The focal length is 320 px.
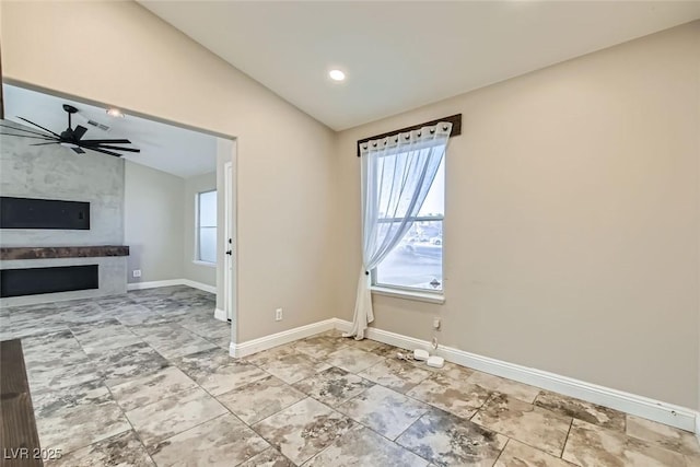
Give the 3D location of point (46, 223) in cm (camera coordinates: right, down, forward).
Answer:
(-550, -18, 583)

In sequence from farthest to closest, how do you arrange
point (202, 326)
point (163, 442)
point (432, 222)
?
1. point (202, 326)
2. point (432, 222)
3. point (163, 442)

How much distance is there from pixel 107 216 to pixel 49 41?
5.43 meters

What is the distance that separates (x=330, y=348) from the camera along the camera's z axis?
11.4 feet

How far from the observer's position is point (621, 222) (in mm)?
2254

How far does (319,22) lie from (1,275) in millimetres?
6735

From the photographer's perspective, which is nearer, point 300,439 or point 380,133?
point 300,439

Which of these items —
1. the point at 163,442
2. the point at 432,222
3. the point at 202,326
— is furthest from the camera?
the point at 202,326

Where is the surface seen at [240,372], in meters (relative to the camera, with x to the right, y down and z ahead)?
(-0.98, 1.24, 2.87)

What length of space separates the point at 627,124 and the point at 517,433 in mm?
2202

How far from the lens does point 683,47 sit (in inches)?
81.0

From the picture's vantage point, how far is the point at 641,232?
2.19 metres

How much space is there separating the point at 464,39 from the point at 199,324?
4377 millimetres

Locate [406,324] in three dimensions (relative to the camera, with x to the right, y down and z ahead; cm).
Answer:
(60, 97, 345)

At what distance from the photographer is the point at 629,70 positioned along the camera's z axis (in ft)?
7.30

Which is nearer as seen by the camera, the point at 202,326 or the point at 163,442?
the point at 163,442

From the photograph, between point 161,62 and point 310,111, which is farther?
point 310,111

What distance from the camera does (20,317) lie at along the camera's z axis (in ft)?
15.3

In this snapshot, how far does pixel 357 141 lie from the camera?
391 cm

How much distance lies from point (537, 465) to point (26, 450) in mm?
2163

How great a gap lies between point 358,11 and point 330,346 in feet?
10.2

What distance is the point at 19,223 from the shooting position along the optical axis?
18.3ft

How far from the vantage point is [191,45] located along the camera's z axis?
9.30 feet
